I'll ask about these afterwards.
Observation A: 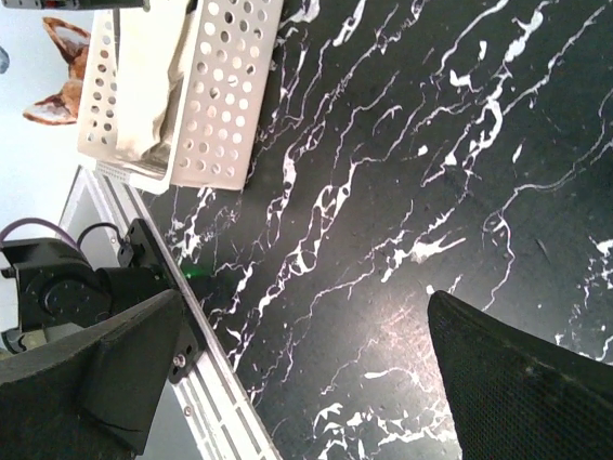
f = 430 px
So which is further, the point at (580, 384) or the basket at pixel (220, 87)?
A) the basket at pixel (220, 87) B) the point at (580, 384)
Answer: A
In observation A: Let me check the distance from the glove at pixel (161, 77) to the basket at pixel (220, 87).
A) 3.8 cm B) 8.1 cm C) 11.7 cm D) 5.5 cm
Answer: B
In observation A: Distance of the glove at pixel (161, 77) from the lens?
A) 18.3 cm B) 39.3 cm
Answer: B
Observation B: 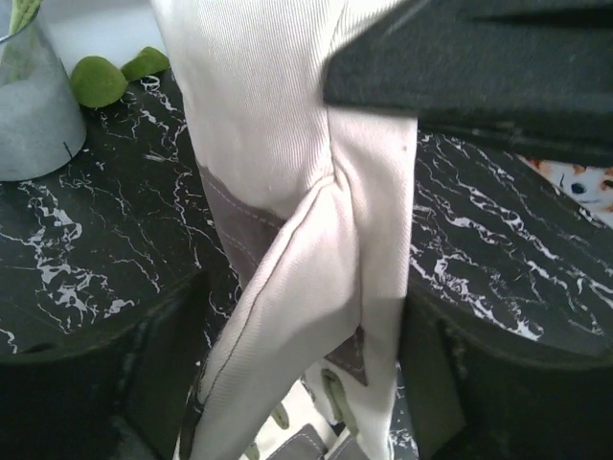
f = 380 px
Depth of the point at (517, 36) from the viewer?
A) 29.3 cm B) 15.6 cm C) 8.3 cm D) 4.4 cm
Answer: C
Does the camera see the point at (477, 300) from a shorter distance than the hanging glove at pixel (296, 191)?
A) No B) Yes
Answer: A
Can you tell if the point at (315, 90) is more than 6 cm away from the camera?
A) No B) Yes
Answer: B
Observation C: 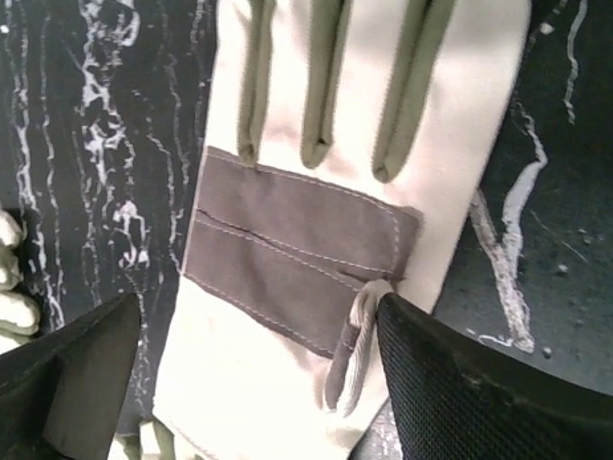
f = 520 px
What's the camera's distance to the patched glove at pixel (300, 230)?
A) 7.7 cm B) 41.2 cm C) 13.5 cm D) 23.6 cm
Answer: D
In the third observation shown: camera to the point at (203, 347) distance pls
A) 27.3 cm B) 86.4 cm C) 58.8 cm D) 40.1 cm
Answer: A
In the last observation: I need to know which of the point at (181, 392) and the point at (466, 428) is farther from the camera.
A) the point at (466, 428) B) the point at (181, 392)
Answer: B
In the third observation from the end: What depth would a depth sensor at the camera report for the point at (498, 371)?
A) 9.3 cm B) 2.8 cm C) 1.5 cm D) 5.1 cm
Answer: A
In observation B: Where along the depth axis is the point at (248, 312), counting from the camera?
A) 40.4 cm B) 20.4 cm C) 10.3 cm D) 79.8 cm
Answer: C
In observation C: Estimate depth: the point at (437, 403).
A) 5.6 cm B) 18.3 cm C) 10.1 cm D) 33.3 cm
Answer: C
